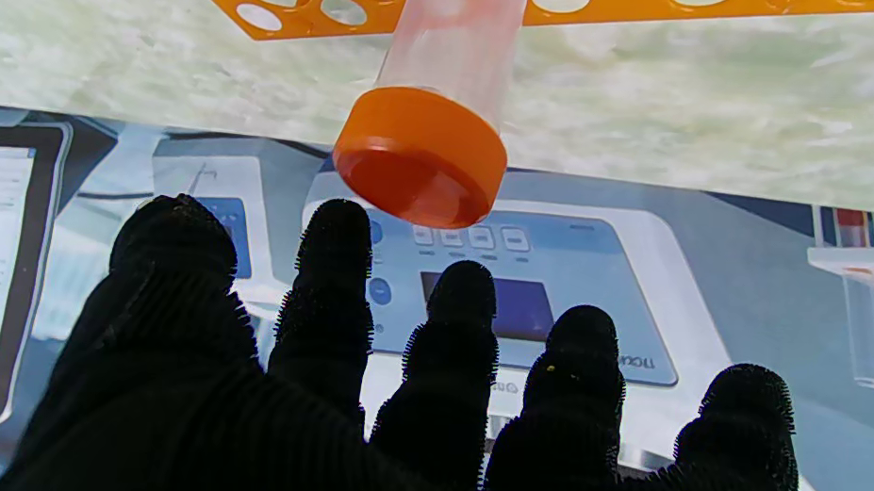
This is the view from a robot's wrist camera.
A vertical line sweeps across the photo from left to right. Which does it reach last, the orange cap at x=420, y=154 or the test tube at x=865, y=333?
the test tube
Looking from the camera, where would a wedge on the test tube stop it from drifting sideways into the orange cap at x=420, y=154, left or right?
left
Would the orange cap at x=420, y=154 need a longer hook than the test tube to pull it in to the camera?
no
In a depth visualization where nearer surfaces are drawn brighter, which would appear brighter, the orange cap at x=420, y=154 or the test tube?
the orange cap
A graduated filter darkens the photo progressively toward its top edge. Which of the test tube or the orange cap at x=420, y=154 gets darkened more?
the orange cap
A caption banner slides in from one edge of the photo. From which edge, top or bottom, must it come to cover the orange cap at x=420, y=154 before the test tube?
top
